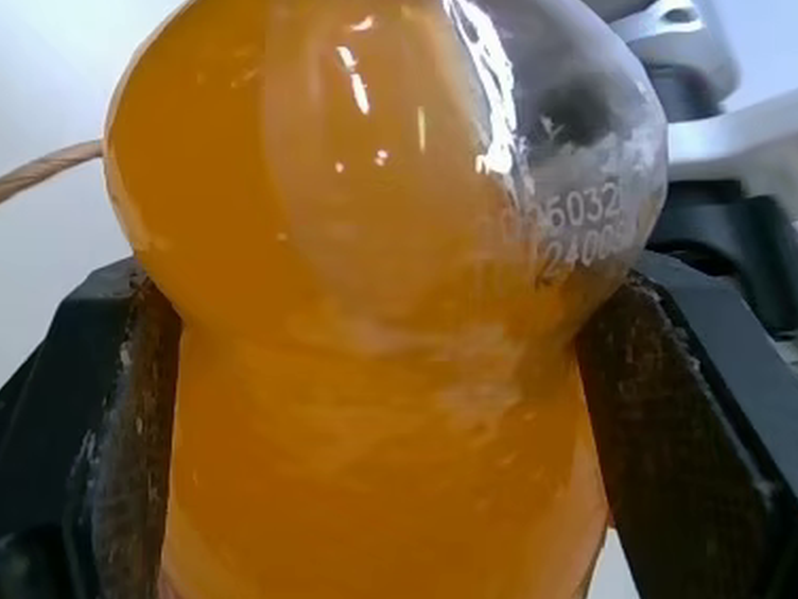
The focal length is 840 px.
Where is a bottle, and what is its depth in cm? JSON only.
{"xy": [387, 153], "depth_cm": 7.1}
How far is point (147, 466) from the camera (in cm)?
7.8
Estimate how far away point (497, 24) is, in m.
0.074
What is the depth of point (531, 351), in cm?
7.9
